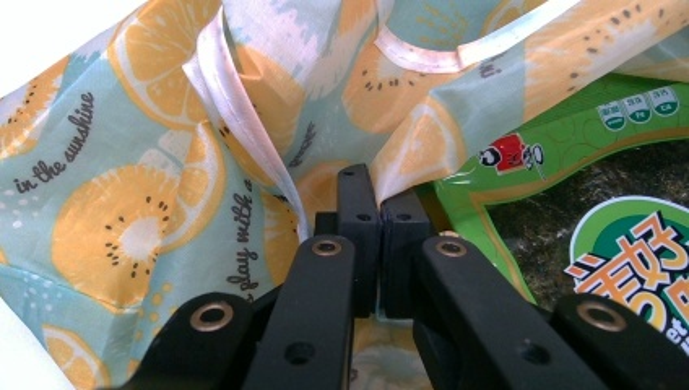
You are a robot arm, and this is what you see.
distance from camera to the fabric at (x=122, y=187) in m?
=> 0.127
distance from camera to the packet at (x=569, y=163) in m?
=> 0.111
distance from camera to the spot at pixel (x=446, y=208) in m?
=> 0.106
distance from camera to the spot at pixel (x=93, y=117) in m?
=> 0.119
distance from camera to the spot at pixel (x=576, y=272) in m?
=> 0.099
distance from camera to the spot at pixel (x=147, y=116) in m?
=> 0.127
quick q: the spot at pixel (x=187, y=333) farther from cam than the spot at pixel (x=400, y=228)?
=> no
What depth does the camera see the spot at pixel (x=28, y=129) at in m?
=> 0.111
